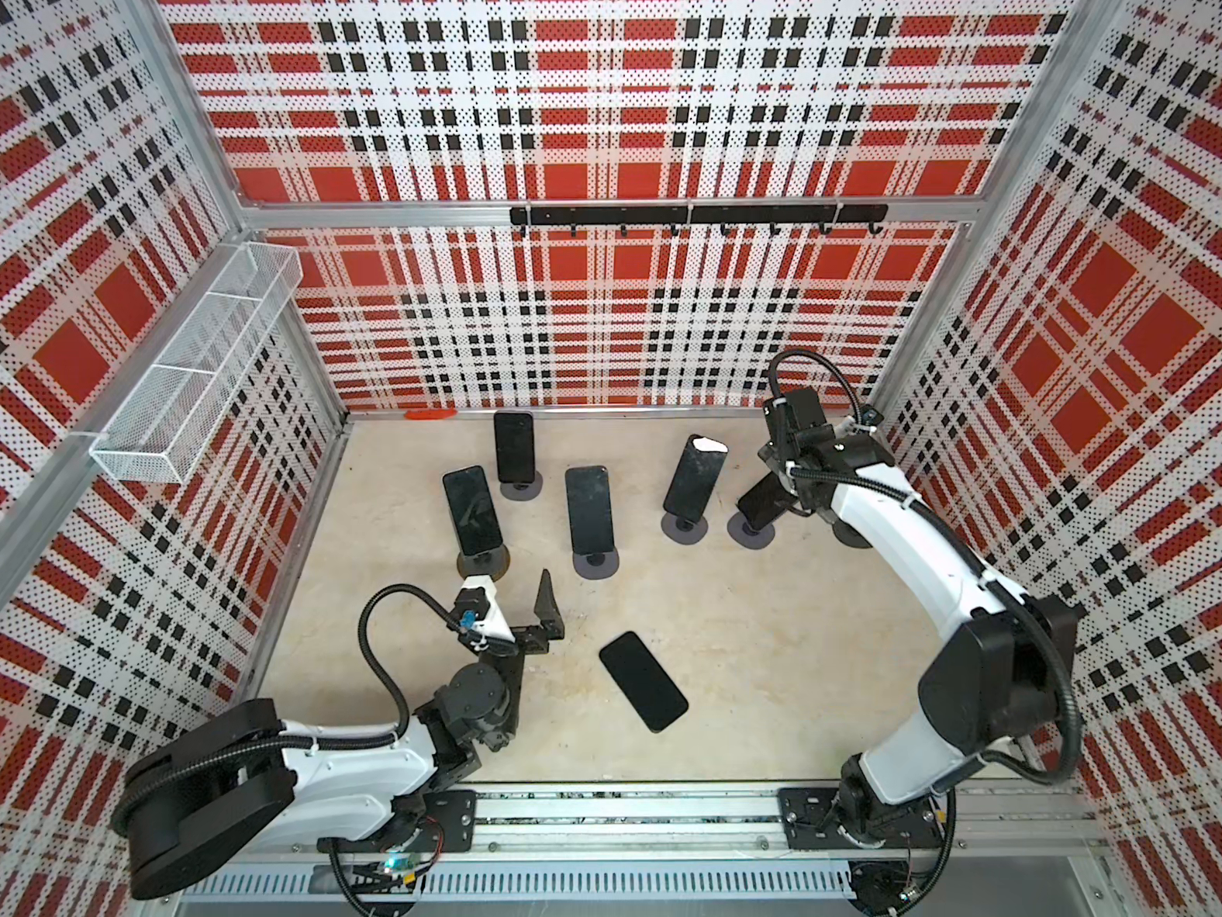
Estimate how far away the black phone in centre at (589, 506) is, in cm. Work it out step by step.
True size ≈ 13.7 cm
Opposite edges: (585, 465), (593, 547)
Apparent size = √((593 - 585)² + (547 - 465)²) = 82 px
Focal length ≈ 570 px
Depth = focal length × true size / apparent size = 570 × 13.7 / 82 = 95.2 cm
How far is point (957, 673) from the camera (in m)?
0.46
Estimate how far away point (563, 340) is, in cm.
115.4
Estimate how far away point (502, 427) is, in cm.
100.7
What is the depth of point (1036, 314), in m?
0.83
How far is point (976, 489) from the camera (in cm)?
96.6
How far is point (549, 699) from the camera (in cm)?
85.3
